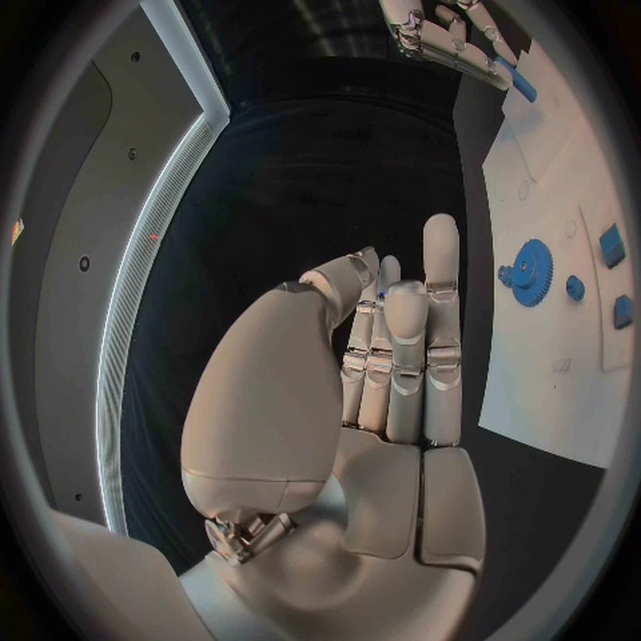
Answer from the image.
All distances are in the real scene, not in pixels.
| range the spot at pixel (406,231) to the spot at pixel (171,417) | 1.23 metres. |
| the spot at pixel (190,203) depth estimate | 0.94 metres. |
| the spot at pixel (342,175) ↔ the spot at pixel (390,227) distance | 0.29 metres. |
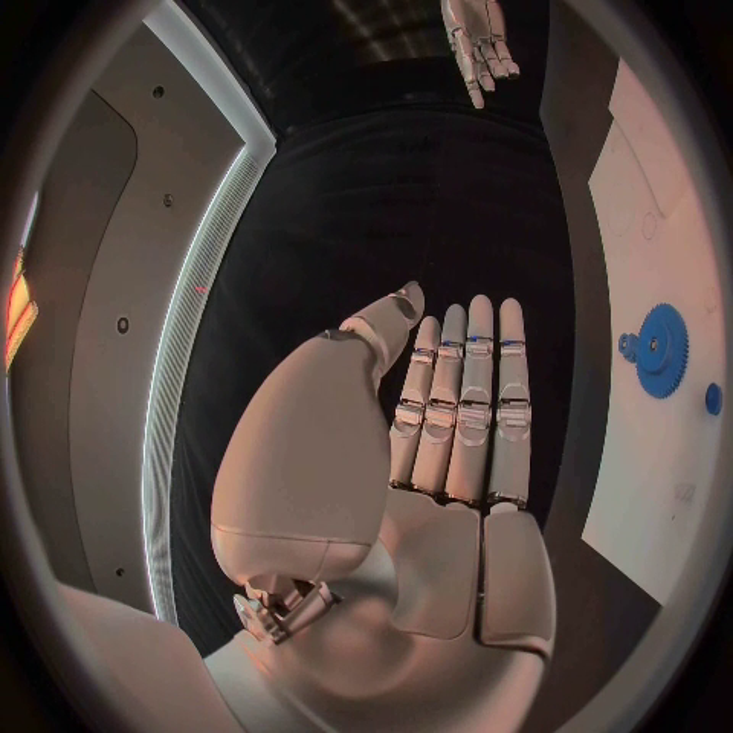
| range the spot at pixel (503,193) to the spot at pixel (356,245) | 0.52 metres. |
| the spot at pixel (483,260) depth estimate | 0.50 metres. |
| the spot at pixel (483,260) ↔ the spot at pixel (432,290) distance | 0.16 metres. |
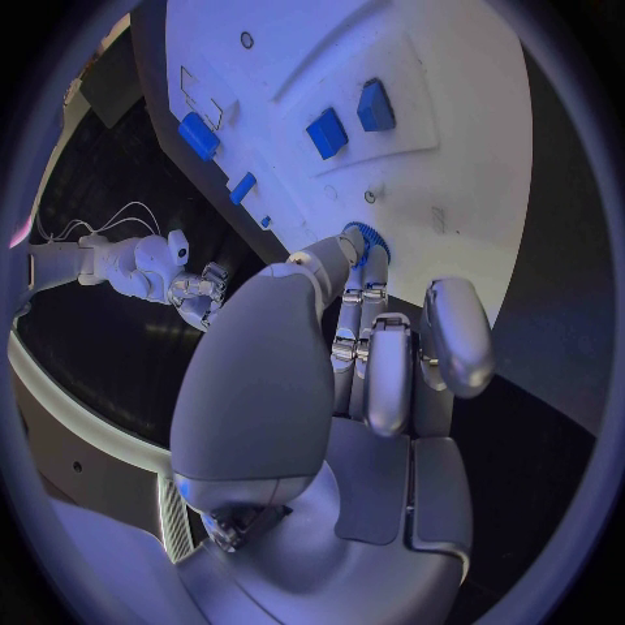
| range the spot at pixel (442,233) to the spot at pixel (395,296) | 0.13 metres. |
| the spot at pixel (445,182) depth estimate | 0.08 metres. |
| the spot at pixel (336,199) ↔ the spot at pixel (445,182) distance | 0.11 metres. |
